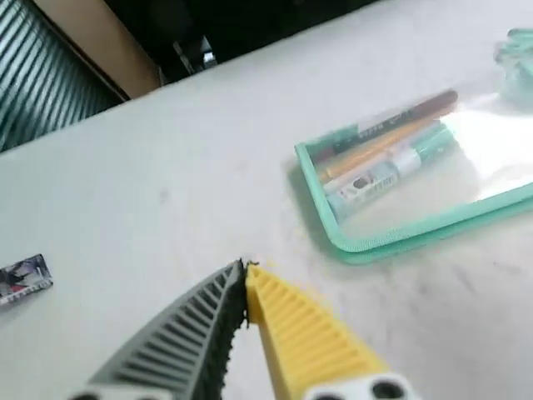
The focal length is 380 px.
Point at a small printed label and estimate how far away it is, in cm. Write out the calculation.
Position in the image: (21, 276)
Endpoints: (15, 263), (27, 295)
Size in pixels = √((27 − 15)² + (295 − 263)²) = 34 px
Real size ≈ 3.3 cm
Distance from the camera = focal length × real size ÷ size in pixels = 380 × 3.3 ÷ 34 = 36.9 cm
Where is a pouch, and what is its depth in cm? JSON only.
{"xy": [400, 237], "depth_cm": 27.9}
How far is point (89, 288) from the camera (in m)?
0.340
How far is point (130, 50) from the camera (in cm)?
117.8
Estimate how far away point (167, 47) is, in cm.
146.4
